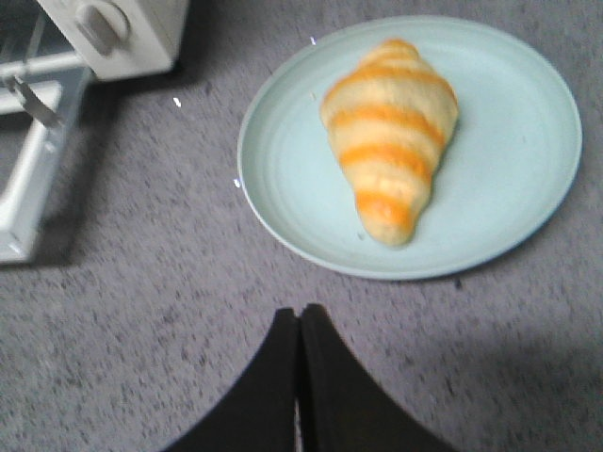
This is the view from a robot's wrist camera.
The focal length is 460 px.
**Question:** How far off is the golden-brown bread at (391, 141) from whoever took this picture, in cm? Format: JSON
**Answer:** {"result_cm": 26.1}

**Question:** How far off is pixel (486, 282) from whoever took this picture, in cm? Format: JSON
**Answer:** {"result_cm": 25.1}

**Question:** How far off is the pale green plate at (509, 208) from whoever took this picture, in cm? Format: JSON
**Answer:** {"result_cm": 26.4}

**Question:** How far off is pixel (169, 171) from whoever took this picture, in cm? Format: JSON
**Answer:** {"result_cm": 33.9}

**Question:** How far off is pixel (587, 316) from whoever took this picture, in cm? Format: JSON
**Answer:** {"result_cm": 23.2}

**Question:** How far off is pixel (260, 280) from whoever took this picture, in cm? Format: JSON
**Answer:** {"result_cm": 28.0}

